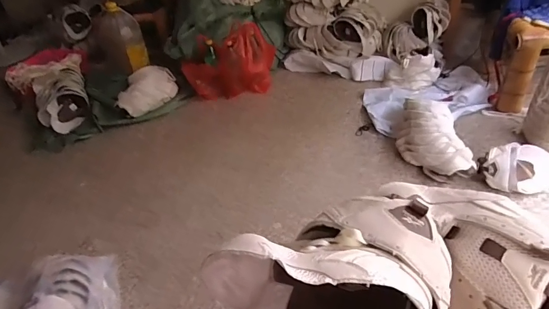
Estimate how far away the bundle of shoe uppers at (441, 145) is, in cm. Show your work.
Edge pixels: (439, 101), (439, 182)
True span ≈ 26.8 cm
Apparent span = 182 - 101 = 81 px
Focal length ≈ 390 px
Depth = focal length · true span / apparent span = 390 · 26.8 / 81 = 129.0 cm
